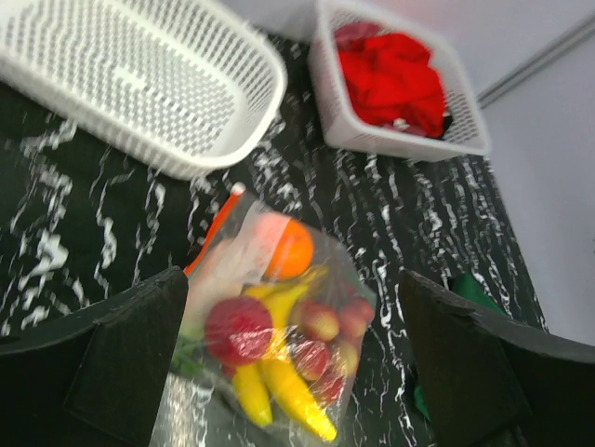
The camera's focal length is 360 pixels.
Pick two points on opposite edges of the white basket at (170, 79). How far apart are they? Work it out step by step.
True size ≈ 29.6 cm
Opposite edges: (19, 89), (284, 89)
Apparent size = 284 - 19 = 265 px
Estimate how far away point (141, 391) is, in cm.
10.6
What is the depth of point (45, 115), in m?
0.410
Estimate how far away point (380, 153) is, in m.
0.653
